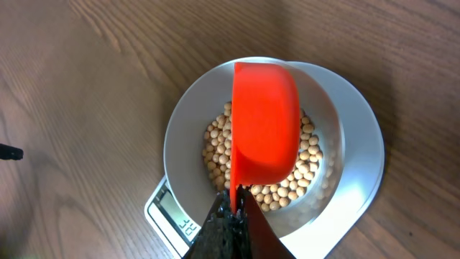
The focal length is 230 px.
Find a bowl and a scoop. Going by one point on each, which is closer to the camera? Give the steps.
Bowl: at (198, 108), depth ~ 18.5 cm
Scoop: at (266, 121), depth ~ 9.3 cm
Comparison: 9.3 < 18.5
Closer to the camera: scoop
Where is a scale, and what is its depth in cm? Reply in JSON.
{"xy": [310, 242], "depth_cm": 17.6}
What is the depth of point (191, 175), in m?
0.18
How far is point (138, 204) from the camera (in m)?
0.27
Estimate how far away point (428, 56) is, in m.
0.19
